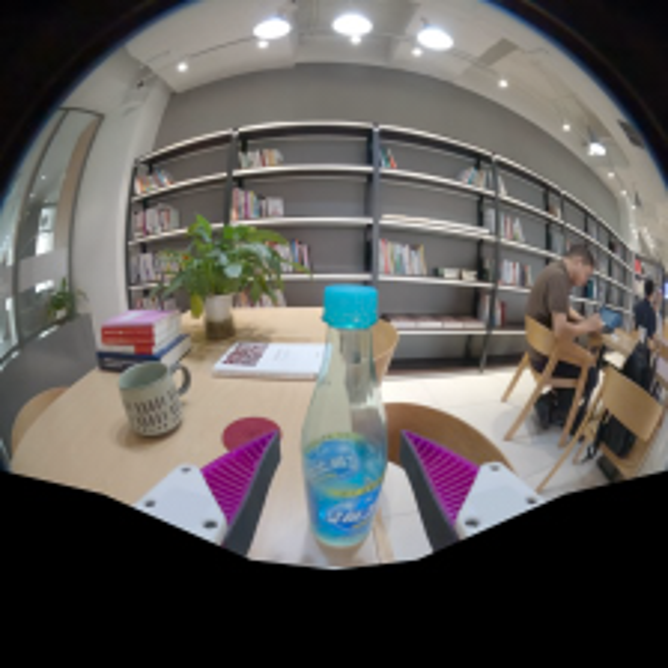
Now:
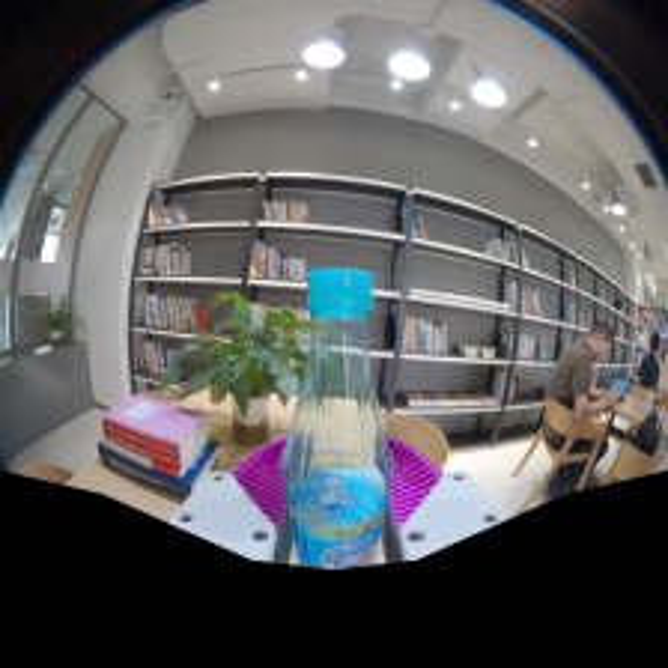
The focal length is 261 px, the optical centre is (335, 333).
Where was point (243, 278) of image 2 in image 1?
[225, 222]
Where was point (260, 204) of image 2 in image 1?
[236, 156]
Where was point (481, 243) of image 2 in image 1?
[456, 172]
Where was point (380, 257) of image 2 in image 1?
[354, 190]
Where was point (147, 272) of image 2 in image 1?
[139, 235]
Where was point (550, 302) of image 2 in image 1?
[534, 232]
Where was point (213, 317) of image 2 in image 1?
hidden
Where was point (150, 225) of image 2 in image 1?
[137, 193]
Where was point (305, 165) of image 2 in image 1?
[276, 116]
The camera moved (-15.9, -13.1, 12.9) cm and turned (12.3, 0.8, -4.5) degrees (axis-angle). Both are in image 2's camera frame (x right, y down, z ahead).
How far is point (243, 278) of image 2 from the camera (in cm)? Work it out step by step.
Match in image 1: (225, 222)
Lens distortion: too large to triangulate
Estimated depth ≈ 168.8 cm
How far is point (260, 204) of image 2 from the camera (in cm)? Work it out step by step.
Match in image 1: (236, 156)
Lens distortion: too large to triangulate
Estimated depth ≈ 170.4 cm
